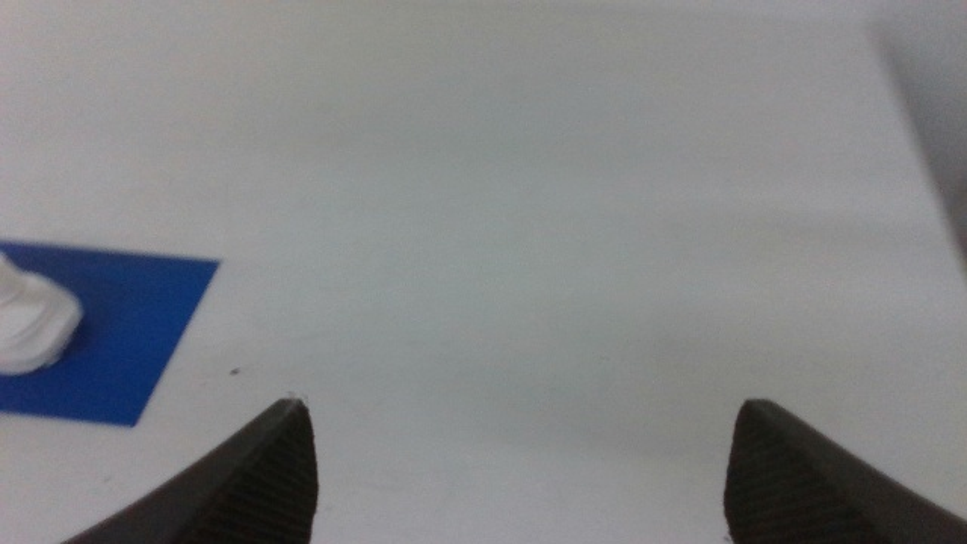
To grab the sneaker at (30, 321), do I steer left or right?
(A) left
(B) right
(A) left
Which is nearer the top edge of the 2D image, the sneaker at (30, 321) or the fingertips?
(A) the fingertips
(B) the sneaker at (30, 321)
(B) the sneaker at (30, 321)
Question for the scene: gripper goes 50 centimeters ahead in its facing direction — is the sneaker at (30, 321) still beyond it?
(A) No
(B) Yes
(A) No
